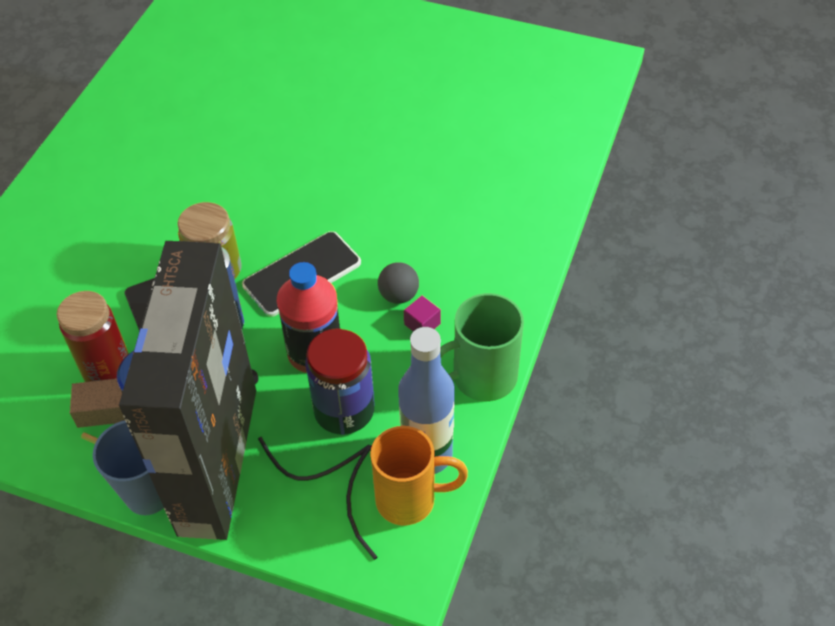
Question: Any idea how far the surface at (217, 362) is from the mug at pixel (484, 363)? Answer in a sentence.
Answer: It comes to 0.31 m.

Question: How far does the camera sit from the cup at pixel (125, 463)? Answer in a sentence.
Answer: I'd estimate 1.25 m.

Question: Estimate how far from the lens the mug at pixel (484, 363) is. Tell me briefly.
Answer: Looks like 1.27 m.

Question: What depth would a depth sensor at the camera report for the jar at pixel (91, 336)? Tell me briefly.
Answer: 1.26 m, roughly.

Question: How far does the camera sit from the box at pixel (96, 403)? Tell me briefly.
Answer: Depth: 1.30 m.

